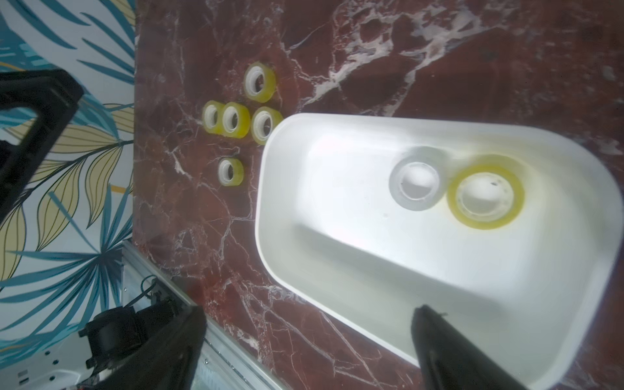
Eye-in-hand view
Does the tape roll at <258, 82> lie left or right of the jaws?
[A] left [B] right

[A]

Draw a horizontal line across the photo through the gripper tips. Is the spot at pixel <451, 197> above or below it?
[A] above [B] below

[A]

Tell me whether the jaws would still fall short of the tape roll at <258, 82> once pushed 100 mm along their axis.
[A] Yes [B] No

[A]

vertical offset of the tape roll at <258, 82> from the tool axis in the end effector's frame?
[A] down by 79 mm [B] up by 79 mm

[B]

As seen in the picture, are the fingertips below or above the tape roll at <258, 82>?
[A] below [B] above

[A]

